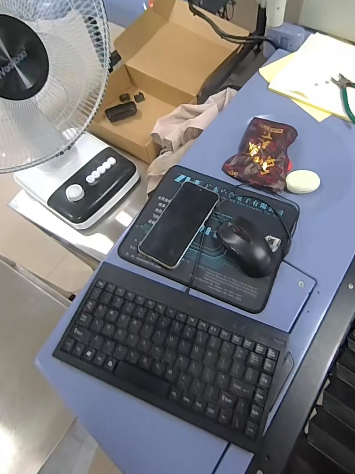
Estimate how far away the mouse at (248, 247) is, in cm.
44.9
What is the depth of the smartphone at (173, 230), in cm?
47.7
